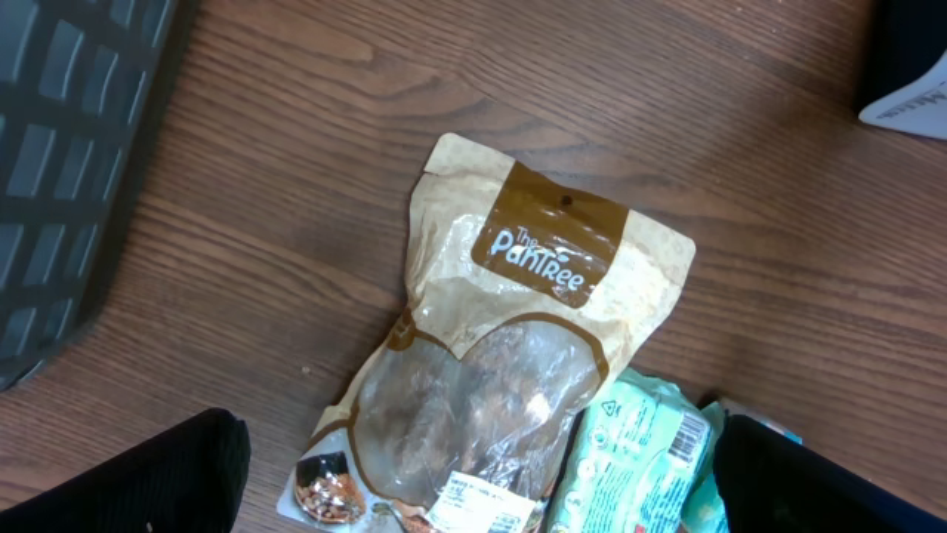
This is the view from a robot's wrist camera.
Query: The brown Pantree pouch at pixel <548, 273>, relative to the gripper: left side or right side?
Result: right
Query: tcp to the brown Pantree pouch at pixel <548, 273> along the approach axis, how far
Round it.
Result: 15 centimeters
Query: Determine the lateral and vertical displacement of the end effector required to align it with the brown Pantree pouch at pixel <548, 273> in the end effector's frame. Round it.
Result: right 4 centimeters, then down 4 centimeters
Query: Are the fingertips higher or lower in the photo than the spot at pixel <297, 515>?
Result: higher
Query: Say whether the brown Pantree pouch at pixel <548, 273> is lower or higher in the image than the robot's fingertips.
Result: higher
